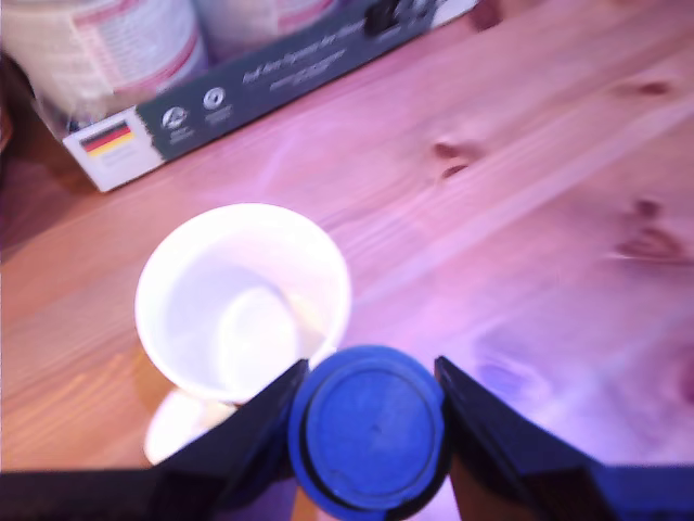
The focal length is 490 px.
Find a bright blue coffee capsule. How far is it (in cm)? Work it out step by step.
Location: (370, 453)
Endpoints: (288, 439), (444, 427)
Apparent size = sqrt((444 - 288)^2 + (439 - 427)^2) = 156 px
Real size: about 3.2 cm
Distance from the camera = focal length * real size / apparent size = 490 * 3.2 / 156 = 10.1 cm
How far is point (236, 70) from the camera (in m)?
0.29
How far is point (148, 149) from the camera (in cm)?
29.2
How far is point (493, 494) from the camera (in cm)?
8.6
